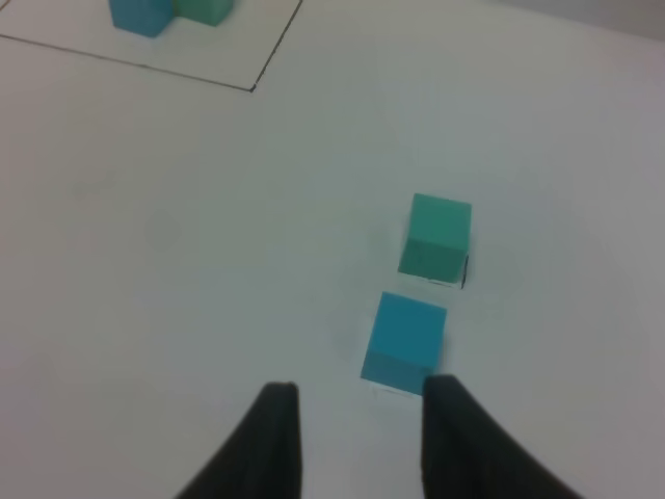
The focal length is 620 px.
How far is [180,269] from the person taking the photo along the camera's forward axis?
415mm

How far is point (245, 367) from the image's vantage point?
37.3cm

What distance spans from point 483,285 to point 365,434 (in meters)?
0.138

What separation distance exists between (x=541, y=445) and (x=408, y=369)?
87 millimetres

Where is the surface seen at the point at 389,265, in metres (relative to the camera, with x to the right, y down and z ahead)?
(0.041, 0.008, 0.432)

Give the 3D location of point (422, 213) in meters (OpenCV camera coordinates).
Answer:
(0.061, -0.027, 0.417)

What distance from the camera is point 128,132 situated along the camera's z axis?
49.5cm

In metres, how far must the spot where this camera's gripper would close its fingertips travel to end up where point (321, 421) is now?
0.245

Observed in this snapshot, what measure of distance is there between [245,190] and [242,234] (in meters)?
0.043

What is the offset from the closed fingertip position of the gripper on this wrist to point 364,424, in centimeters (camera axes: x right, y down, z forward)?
(1.5, 6.6, 23.7)

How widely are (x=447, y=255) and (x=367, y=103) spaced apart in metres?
0.191

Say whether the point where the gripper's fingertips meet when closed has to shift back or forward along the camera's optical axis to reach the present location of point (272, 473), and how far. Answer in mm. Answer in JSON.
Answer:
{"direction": "back", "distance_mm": 33}

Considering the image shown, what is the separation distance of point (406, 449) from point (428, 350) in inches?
2.19

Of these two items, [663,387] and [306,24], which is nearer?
[663,387]

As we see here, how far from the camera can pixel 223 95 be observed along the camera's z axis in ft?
1.748

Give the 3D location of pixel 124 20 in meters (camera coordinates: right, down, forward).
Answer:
(-0.184, -0.208, 0.565)

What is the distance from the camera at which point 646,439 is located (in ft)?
1.192

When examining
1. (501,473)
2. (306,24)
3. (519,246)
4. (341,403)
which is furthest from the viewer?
(306,24)

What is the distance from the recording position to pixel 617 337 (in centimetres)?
40.7

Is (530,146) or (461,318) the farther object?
(530,146)

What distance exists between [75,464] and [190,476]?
0.061 m

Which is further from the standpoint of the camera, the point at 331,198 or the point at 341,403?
the point at 331,198

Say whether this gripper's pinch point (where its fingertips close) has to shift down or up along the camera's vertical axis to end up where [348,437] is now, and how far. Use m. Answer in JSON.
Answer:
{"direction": "down", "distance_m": 0.072}

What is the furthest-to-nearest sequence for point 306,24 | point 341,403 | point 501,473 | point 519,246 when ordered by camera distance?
1. point 306,24
2. point 519,246
3. point 341,403
4. point 501,473

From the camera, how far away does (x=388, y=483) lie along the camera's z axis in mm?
336

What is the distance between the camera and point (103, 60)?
0.552m

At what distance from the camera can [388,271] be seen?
0.429 m
